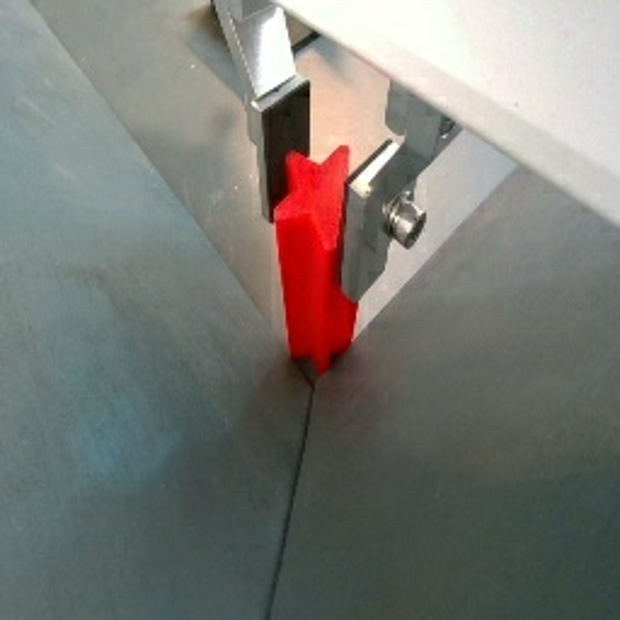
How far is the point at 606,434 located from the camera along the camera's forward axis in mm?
86

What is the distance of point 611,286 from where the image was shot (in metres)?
0.120

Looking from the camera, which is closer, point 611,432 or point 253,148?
point 611,432

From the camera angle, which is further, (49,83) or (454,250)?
(49,83)

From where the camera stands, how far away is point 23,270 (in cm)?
14.0

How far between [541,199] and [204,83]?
0.912 ft

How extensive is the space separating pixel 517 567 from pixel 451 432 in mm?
40

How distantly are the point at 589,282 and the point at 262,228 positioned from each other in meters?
0.187

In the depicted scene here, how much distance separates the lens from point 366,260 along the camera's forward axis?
120 millimetres

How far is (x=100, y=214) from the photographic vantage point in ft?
0.633

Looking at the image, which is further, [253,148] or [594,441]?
[253,148]

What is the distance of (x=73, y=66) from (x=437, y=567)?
1.306 ft

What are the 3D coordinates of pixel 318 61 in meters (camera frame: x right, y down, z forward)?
(0.014, -0.170, 0.344)

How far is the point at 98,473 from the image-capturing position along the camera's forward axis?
107 mm

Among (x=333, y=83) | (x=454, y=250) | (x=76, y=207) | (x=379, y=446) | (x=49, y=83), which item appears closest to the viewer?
(x=379, y=446)

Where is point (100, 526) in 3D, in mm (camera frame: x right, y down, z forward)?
(-53, 43, 98)

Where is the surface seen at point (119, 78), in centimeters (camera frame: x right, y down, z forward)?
(-17.0, -16.1, 34.7)

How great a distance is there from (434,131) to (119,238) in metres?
0.157

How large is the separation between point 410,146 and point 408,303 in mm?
109

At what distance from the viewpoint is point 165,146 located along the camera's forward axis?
303 millimetres

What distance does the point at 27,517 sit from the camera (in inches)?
3.56

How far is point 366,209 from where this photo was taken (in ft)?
0.352

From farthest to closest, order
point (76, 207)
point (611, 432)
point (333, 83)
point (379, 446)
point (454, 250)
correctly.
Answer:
point (333, 83)
point (454, 250)
point (76, 207)
point (379, 446)
point (611, 432)
